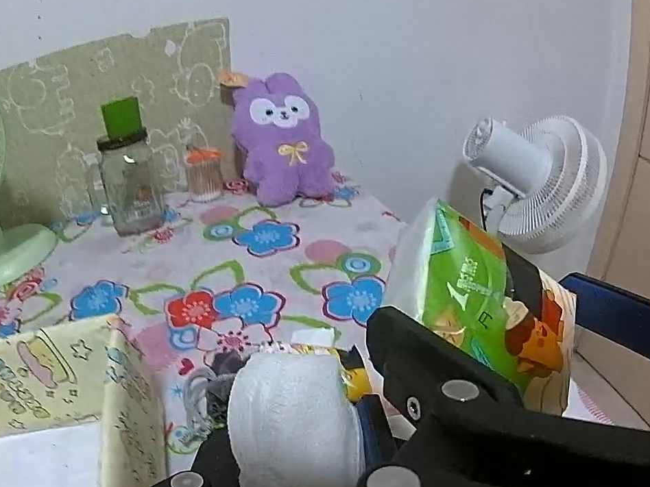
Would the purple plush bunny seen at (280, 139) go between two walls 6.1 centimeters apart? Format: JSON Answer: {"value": false}
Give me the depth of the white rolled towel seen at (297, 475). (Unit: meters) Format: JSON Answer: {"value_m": 0.082}
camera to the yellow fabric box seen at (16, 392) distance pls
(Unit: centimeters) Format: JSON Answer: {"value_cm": 24.5}
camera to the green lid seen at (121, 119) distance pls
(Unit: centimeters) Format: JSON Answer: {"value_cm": 47.5}
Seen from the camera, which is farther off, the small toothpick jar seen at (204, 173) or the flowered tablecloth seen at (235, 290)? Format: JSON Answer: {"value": "small toothpick jar"}
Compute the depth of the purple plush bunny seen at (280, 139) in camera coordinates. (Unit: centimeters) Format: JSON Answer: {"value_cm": 57.2}
